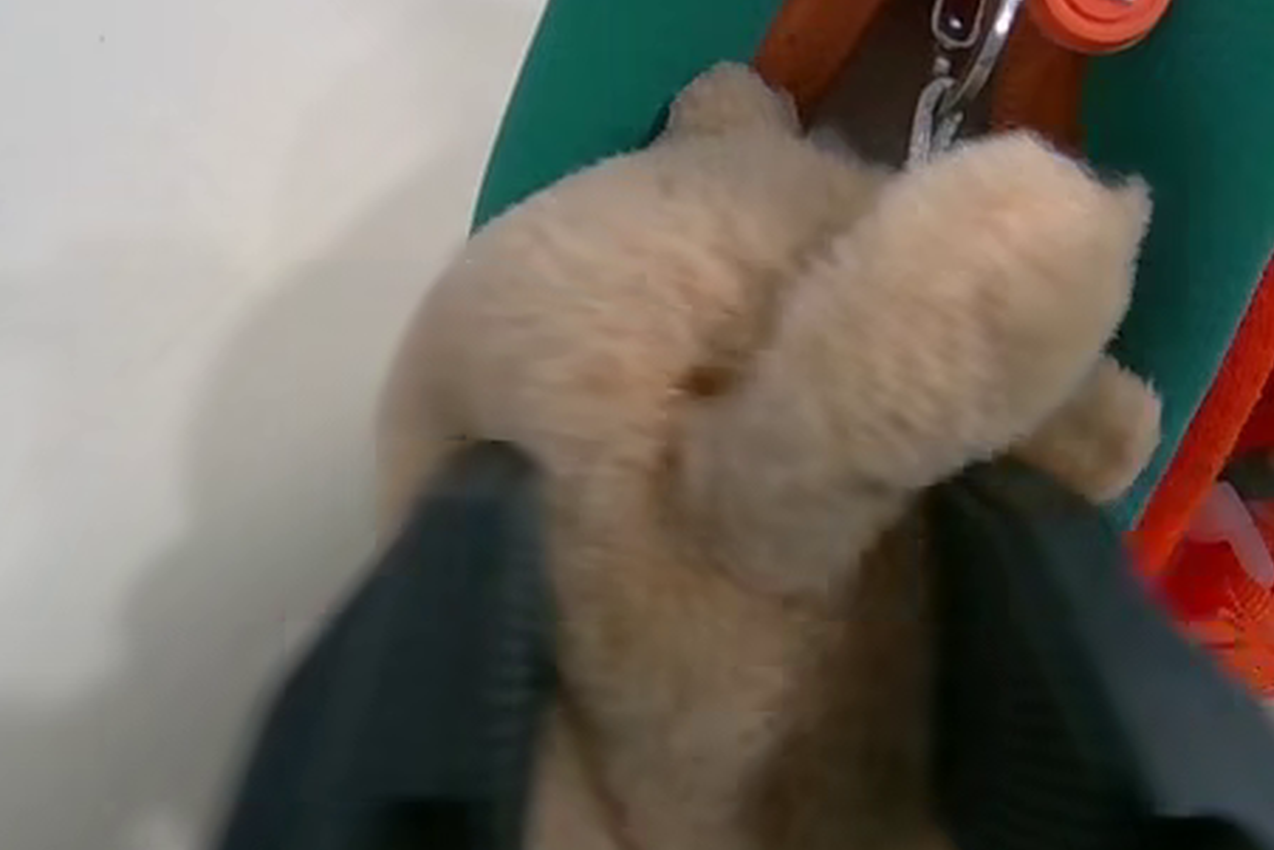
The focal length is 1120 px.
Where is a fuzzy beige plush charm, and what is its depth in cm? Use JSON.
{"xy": [761, 537], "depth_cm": 8.2}
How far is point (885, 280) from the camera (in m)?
0.08
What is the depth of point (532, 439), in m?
0.09
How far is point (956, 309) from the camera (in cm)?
7.7
